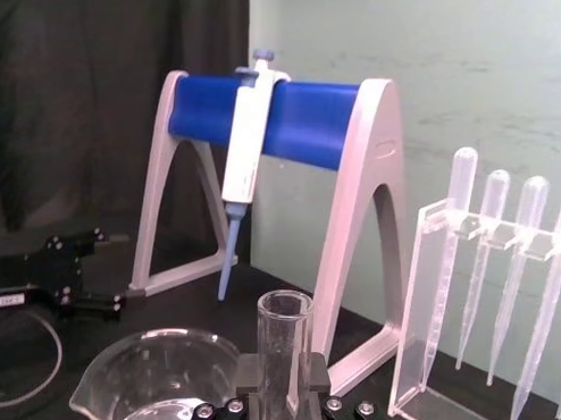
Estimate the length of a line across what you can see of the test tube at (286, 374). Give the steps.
Physical size ~ 1.6 cm
Endpoints: (259, 374), (309, 374)
Apparent size = 309 - 259 = 50 px
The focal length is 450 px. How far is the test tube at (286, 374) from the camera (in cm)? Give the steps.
Distance from the camera = focal length * physical size / apparent size = 450 * 1.6 / 50 = 14.4 cm
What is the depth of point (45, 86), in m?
0.740
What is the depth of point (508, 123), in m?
0.622
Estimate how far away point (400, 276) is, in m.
0.426
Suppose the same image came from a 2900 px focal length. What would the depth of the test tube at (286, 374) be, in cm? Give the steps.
Distance from the camera = focal length * physical size / apparent size = 2900 * 1.6 / 50 = 92.8 cm
